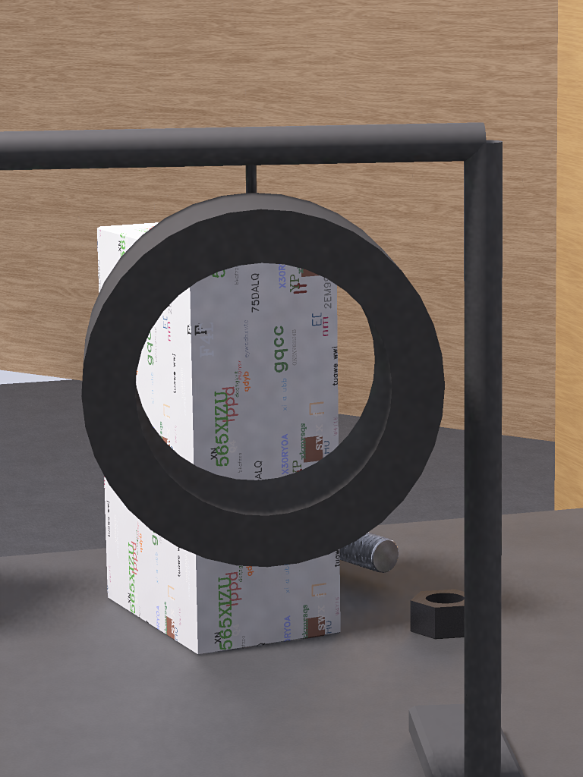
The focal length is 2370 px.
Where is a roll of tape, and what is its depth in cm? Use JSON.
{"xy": [307, 496], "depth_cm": 72.0}
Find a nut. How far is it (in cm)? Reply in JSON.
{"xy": [438, 614], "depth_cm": 97.3}
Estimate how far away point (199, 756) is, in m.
0.838
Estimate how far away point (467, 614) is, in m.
0.764
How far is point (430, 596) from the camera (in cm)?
99.1
